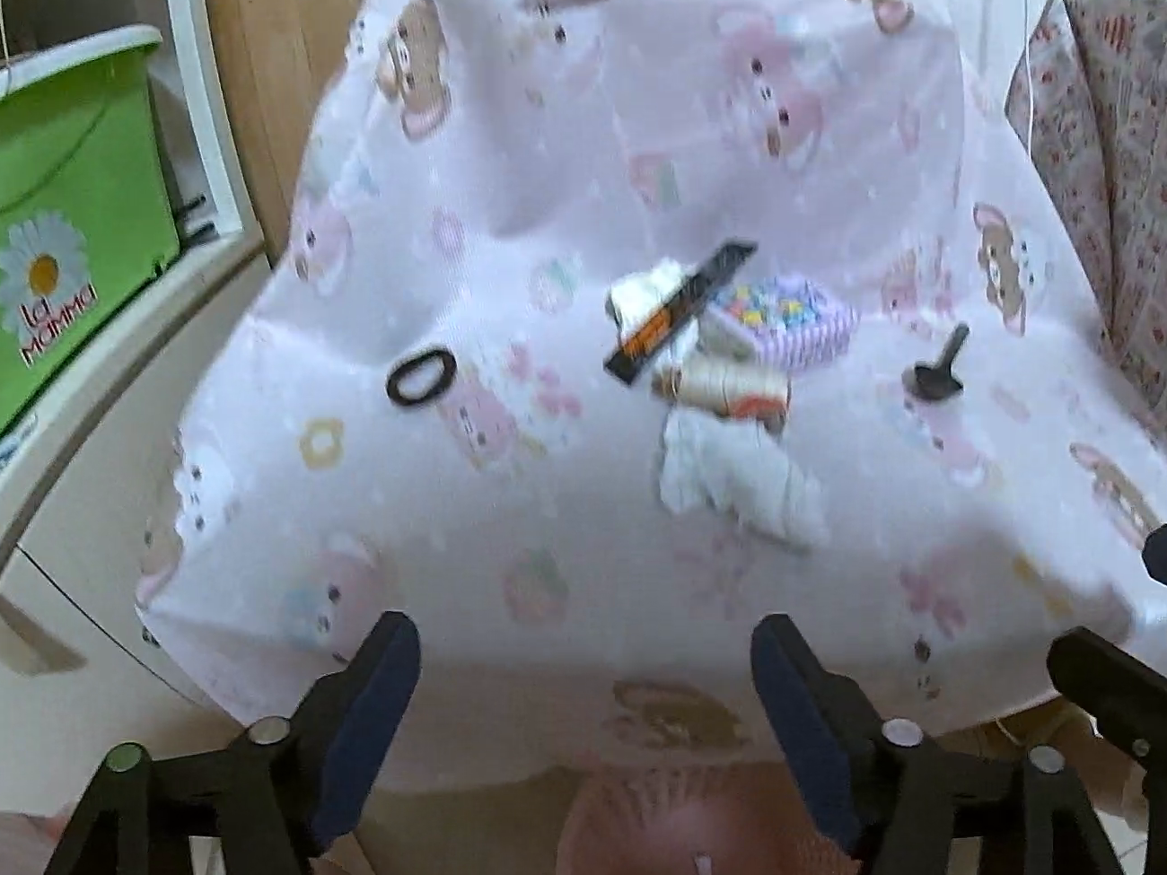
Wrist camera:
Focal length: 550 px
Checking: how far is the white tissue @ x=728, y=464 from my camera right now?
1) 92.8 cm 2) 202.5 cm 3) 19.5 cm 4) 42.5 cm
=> 3)
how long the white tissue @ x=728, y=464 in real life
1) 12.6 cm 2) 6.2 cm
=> 2)
